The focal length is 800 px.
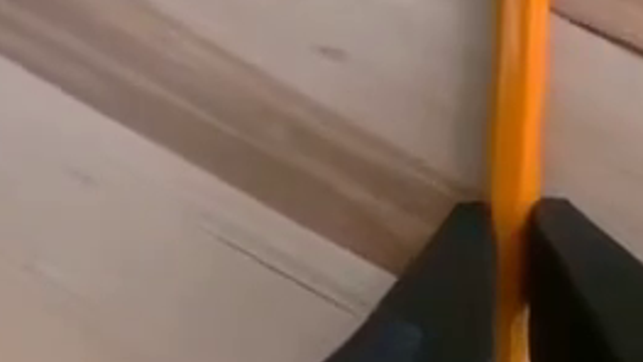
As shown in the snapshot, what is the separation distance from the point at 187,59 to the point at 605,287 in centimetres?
6.7

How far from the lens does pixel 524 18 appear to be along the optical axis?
0.10 m

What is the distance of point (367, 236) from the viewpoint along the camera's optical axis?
11.3cm

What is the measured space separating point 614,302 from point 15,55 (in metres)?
0.09

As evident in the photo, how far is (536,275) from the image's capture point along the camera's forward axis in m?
0.09

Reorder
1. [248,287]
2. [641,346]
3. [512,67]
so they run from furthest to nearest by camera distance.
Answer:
[248,287] > [512,67] > [641,346]

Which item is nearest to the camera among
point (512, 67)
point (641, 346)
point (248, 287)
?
point (641, 346)

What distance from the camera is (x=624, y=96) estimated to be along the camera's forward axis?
9.9 centimetres

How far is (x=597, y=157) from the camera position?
10.1 cm

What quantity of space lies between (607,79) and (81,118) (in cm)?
7.5

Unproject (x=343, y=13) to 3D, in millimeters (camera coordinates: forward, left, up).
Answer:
(108, -3, 23)

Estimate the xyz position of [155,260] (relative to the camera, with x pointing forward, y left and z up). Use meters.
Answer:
(0.122, 0.024, -0.011)

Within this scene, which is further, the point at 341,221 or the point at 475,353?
the point at 341,221

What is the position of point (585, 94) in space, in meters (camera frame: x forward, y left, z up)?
(0.100, -0.035, 0.011)

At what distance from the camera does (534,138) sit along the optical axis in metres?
0.10

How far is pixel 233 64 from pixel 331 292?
3.5 centimetres

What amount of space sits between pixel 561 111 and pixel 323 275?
41mm

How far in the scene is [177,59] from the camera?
0.12 metres

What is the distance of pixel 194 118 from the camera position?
0.382ft

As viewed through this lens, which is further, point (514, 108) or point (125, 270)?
point (125, 270)

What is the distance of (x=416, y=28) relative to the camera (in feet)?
0.34

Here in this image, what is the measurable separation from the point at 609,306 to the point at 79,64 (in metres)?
0.08
